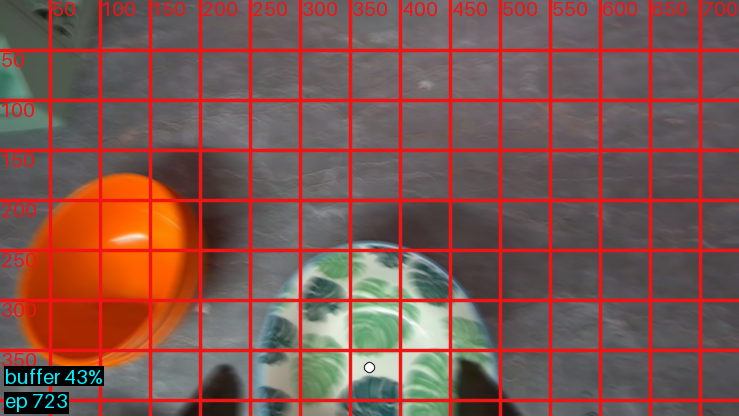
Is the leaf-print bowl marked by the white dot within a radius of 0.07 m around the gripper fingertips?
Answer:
no
